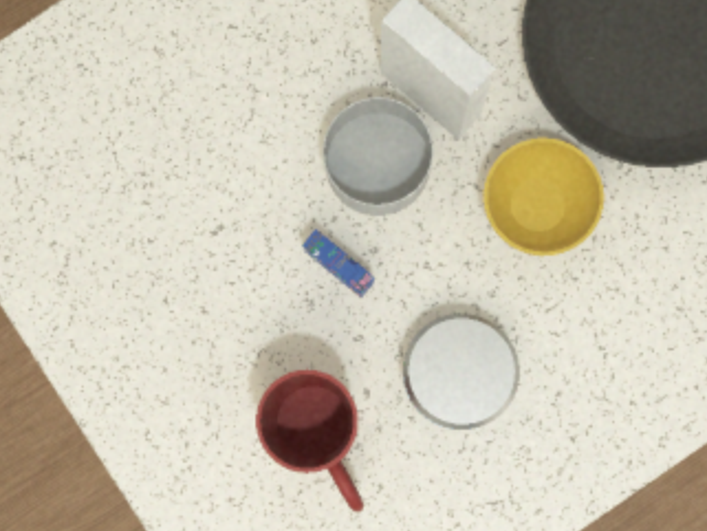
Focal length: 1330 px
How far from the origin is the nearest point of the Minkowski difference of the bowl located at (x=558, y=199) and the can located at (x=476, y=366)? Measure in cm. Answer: Around 5.6 cm
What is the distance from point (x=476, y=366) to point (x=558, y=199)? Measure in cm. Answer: Around 14.8 cm
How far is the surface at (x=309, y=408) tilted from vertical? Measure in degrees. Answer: Around 90°
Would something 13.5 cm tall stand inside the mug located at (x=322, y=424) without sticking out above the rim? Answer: No
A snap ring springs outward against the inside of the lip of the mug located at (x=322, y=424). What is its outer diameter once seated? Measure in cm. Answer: Around 6.4 cm
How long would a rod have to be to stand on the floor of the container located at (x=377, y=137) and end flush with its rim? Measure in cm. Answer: Around 4.2 cm
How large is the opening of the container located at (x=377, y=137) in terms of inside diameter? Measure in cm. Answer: Around 7.9 cm
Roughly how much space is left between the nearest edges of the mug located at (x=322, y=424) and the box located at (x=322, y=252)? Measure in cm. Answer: Around 6.7 cm
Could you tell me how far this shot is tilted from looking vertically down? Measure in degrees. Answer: Around 7°
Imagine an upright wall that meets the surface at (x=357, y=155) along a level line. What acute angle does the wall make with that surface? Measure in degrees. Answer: Around 90°
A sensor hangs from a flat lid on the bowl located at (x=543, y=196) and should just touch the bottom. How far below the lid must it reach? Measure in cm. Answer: Around 3.4 cm
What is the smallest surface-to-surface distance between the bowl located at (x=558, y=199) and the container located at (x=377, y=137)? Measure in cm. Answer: Around 4.1 cm
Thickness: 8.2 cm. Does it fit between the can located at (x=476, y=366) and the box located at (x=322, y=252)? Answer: No
